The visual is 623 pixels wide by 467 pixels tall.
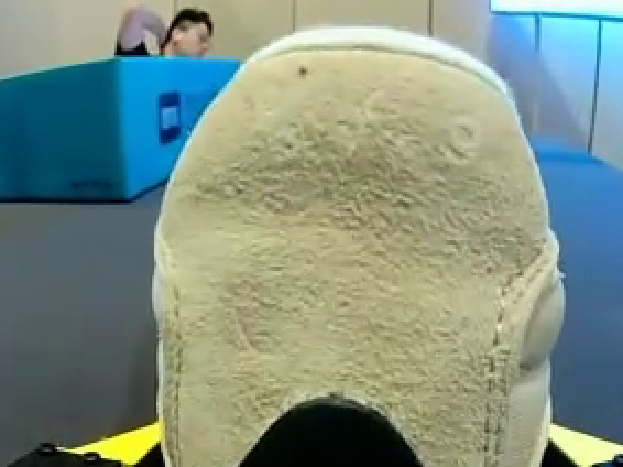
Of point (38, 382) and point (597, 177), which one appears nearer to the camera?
point (38, 382)

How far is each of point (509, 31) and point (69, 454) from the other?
2243 mm

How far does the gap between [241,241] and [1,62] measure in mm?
2545

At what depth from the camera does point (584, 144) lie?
1.90 m

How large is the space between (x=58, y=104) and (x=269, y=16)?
7.514ft

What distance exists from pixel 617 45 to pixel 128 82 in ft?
7.05

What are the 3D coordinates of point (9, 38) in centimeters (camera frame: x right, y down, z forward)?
(-156.3, -99.2, 186.1)

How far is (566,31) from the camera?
1749 mm

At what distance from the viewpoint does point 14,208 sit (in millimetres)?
435

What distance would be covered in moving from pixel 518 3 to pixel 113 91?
172.4cm

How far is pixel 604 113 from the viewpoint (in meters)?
1.81

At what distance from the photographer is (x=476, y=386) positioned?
54mm

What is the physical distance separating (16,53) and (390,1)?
6.355ft

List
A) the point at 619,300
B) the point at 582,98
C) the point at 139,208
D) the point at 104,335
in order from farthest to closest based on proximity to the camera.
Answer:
the point at 582,98 > the point at 139,208 > the point at 619,300 > the point at 104,335

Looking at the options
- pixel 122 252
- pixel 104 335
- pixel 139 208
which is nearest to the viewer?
pixel 104 335

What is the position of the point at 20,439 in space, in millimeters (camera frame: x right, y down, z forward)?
(-112, 75, 138)

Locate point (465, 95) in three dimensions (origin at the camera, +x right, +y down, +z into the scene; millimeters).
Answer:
(18, -17, 52)

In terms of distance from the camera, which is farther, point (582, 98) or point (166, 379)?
point (582, 98)

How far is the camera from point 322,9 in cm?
228.2

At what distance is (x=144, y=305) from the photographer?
241 millimetres

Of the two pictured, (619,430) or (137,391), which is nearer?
(619,430)

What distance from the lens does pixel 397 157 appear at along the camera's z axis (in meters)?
0.05

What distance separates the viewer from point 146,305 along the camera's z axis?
0.24 meters
